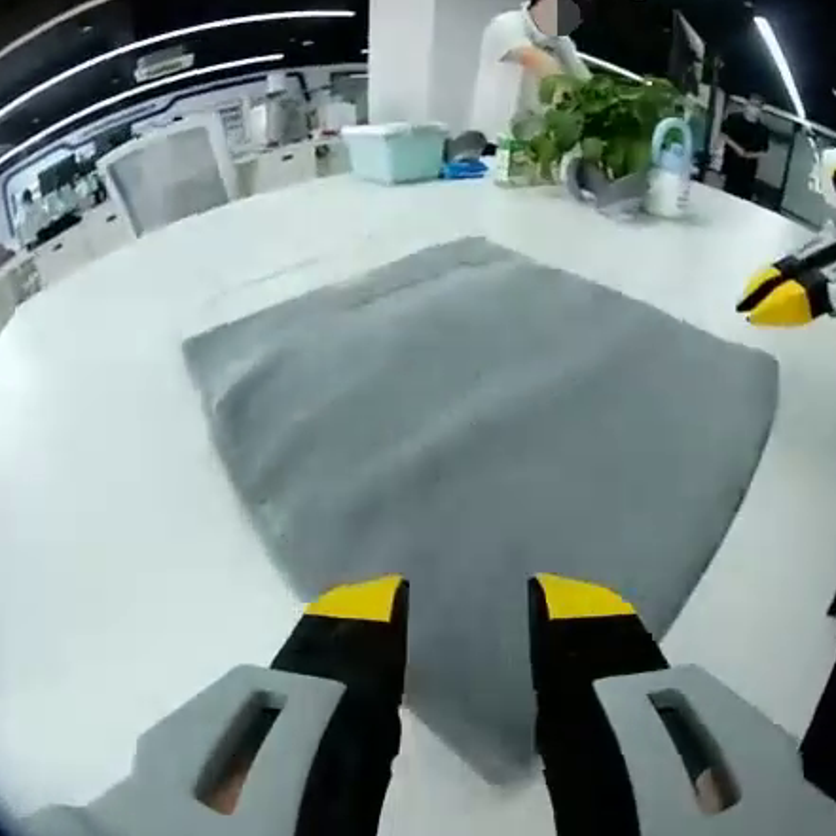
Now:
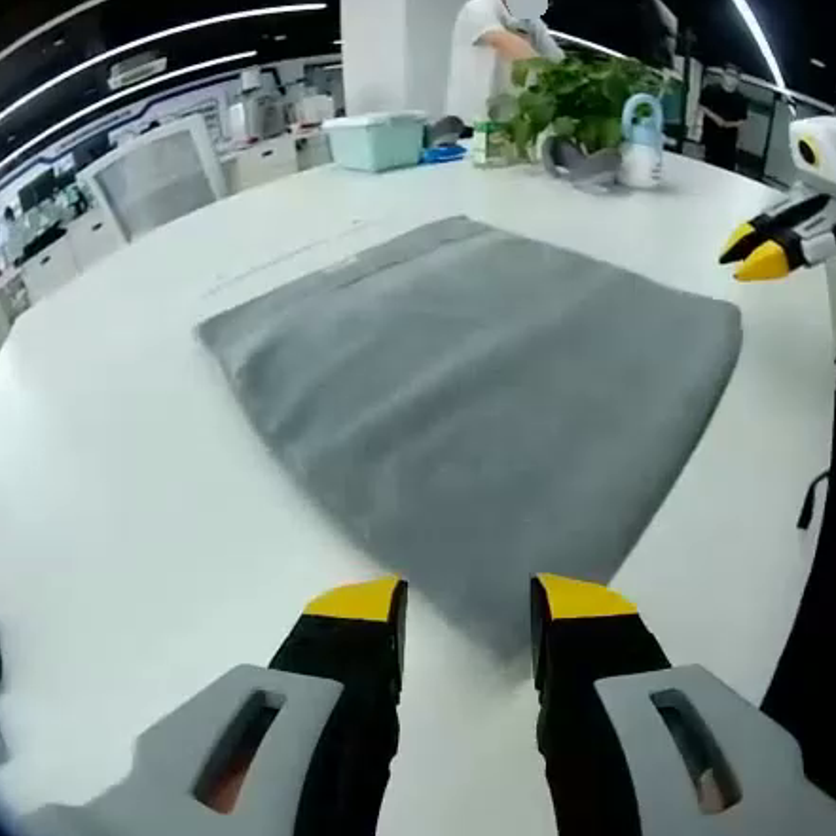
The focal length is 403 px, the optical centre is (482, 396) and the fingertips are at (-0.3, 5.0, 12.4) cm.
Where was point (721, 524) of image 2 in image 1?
[751, 616]
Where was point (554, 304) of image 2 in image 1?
[577, 342]
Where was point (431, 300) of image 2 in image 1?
[442, 332]
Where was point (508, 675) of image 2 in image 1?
[503, 793]
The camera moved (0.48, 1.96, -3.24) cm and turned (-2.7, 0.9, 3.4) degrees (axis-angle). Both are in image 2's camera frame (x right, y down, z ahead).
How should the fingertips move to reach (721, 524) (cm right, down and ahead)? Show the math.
In image 1: (751, 616)
Lens distortion: too large to triangulate
Estimated depth ≈ 17.7 cm
Right of the camera ≈ 12.6 cm
Down from the camera ≈ 6.7 cm
Offset = (right, down, depth) - fingertips = (12.6, 6.7, 17.7) - (-0.3, 5.0, 12.4) = (12.9, 1.7, 5.3) cm
Between the fingers? no
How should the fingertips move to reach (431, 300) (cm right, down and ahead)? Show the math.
In image 1: (442, 332)
Lens distortion: too large to triangulate
Estimated depth ≈ 32.1 cm
Right of the camera ≈ -4.2 cm
Down from the camera ≈ -7.8 cm
Offset = (right, down, depth) - fingertips = (-4.2, -7.8, 32.1) - (-0.3, 5.0, 12.4) = (-3.9, -12.8, 19.7) cm
Between the fingers? no
